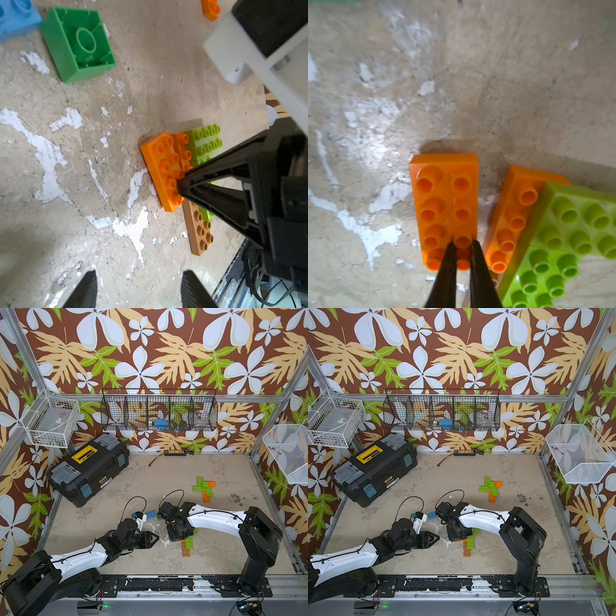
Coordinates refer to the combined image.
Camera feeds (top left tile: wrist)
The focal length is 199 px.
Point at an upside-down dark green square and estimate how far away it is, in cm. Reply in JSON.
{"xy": [80, 45], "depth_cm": 11.5}
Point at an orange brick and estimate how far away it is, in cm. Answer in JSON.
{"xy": [163, 167], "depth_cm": 17.3}
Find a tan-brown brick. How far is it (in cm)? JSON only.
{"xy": [201, 238], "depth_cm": 22.1}
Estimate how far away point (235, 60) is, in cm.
10.5
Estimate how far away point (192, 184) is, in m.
0.169
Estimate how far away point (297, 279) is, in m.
0.102
